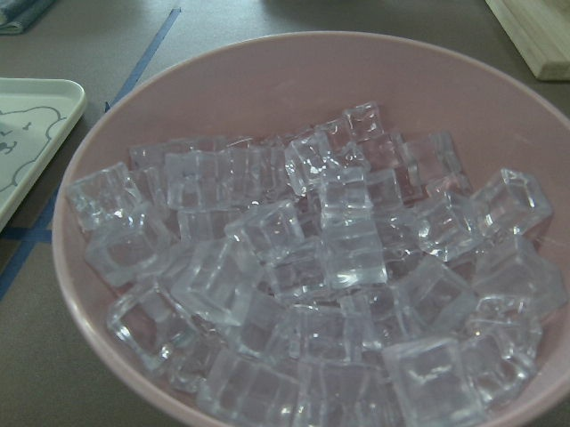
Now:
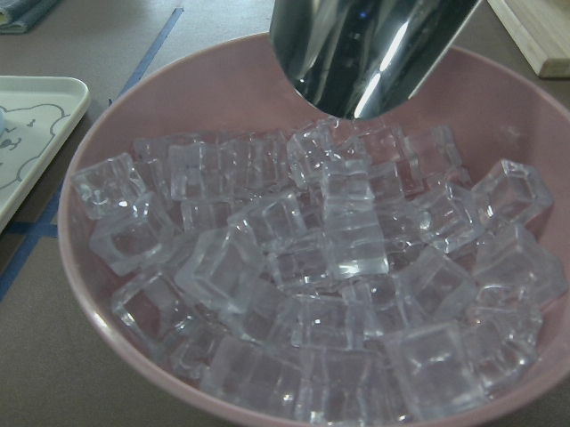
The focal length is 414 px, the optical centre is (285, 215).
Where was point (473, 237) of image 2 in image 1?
[472, 246]
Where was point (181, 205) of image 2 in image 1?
[177, 214]
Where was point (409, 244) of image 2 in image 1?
[407, 252]
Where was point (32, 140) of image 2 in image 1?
[28, 144]
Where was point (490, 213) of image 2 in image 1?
[489, 222]
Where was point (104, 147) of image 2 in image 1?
[100, 154]
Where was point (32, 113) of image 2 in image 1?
[28, 116]
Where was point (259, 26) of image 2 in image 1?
[257, 27]
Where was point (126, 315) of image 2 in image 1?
[122, 329]
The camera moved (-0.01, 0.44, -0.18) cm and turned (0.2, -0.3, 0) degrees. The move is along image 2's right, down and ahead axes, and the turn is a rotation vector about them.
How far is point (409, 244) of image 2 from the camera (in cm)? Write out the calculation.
In image 1: (407, 252)
Lens distortion: small
Corrected for the turn = (407, 252) rotated by (-0.2, 0.3, 0) degrees = (409, 254)
Shift in y = 254 - 244 = 10 px
Pixels from centre = 254 - 215 = 39 px
Depth = (focal length · move down - pixels from centre · move ahead) / shift = (414 · 0.44 - 39 · (-0.18)) / 10 = (182.16 - (-7.02)) / 10 = 189.18 / 10 = 18.9 cm
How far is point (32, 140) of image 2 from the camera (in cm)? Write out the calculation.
In image 1: (28, 144)
Lens distortion: small
Corrected for the turn = (28, 144) rotated by (-0.2, 0.3, 0) degrees = (31, 146)
Shift in y = 146 - 140 = 6 px, too small to triangulate
Depth ≈ 32.1 cm
